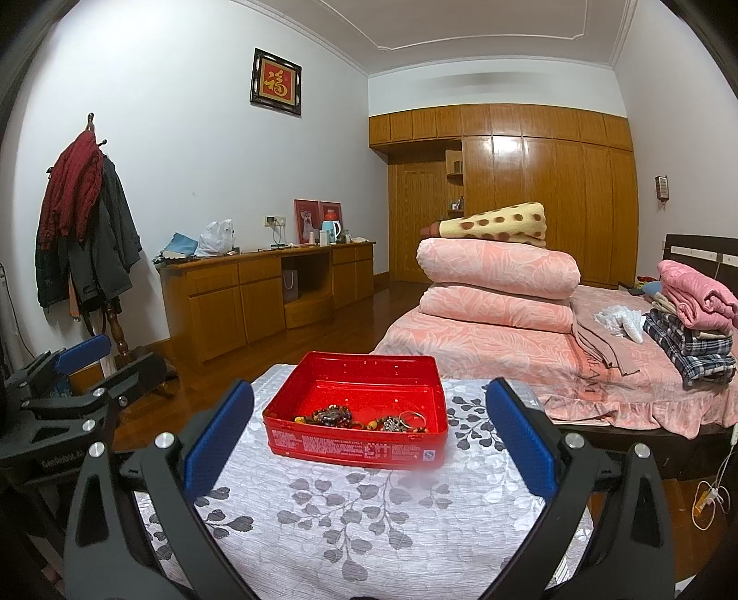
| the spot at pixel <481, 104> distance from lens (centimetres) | 269 |
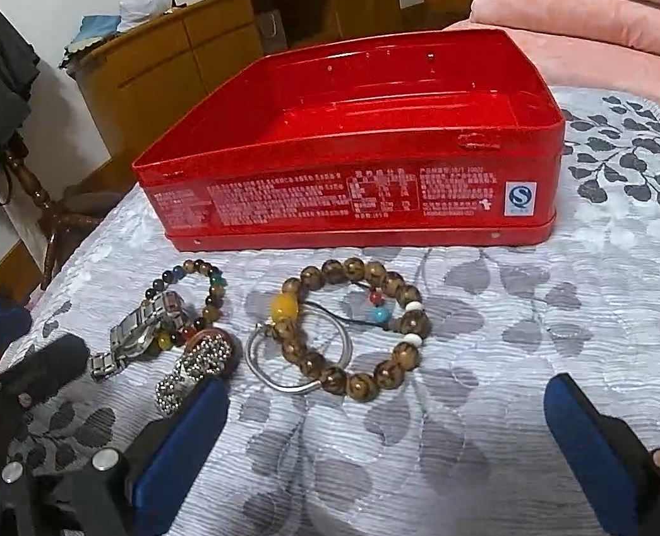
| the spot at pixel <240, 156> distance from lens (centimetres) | 19 |
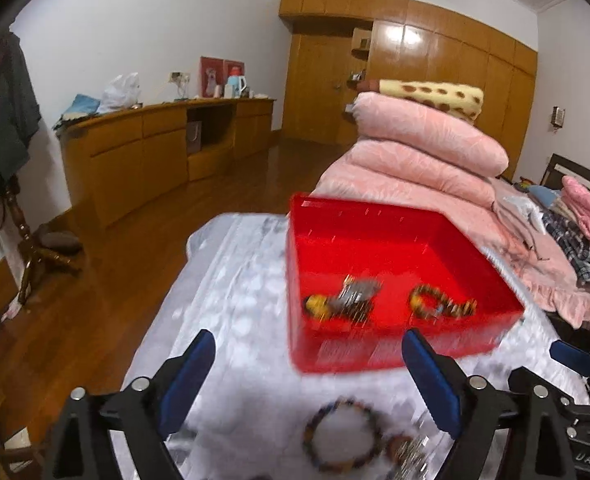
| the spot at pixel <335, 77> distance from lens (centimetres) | 310 |
